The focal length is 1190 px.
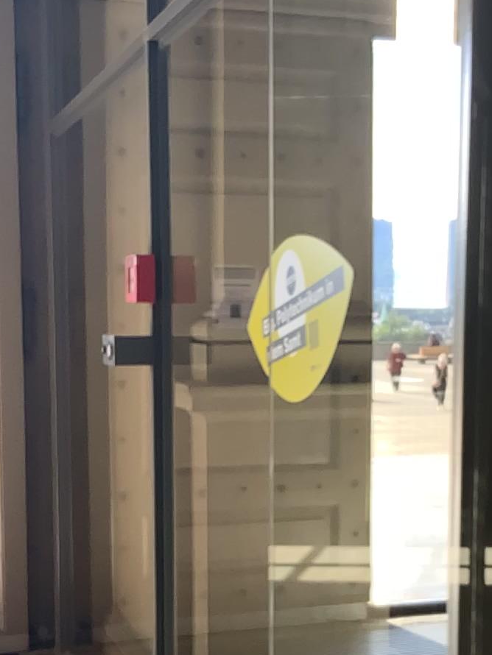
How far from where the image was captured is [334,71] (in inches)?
170

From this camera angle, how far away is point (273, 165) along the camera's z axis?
4.31m

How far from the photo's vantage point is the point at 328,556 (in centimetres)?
428

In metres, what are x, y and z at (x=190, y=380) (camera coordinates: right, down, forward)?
(-0.20, 0.19, 4.22)

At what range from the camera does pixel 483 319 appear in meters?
1.59

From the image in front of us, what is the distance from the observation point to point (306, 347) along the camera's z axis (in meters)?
2.22

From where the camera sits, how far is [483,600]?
1.55 metres

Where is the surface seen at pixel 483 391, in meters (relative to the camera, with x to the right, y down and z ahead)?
(0.32, 0.09, 1.58)

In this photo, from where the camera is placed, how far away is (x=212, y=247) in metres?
4.29

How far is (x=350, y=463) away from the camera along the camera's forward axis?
429 centimetres

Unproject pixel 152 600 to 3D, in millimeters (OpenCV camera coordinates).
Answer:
(-275, 796, 3412)

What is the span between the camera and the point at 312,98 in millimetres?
4329
